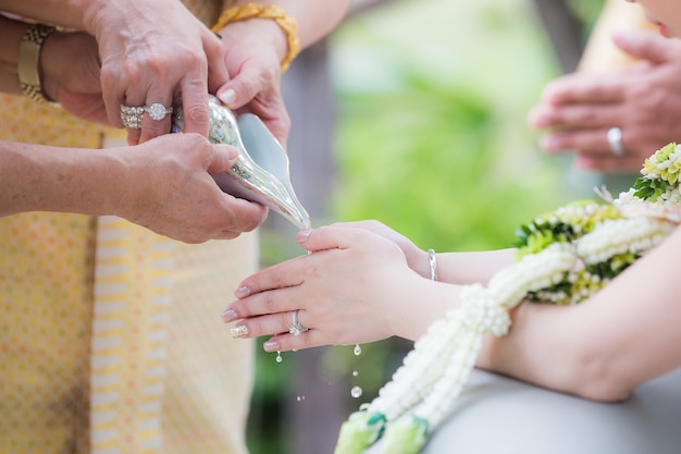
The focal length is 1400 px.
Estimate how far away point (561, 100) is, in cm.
153.8
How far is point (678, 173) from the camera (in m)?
0.904
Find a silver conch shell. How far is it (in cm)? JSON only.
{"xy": [251, 161], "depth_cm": 108.1}
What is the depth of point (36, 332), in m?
1.173
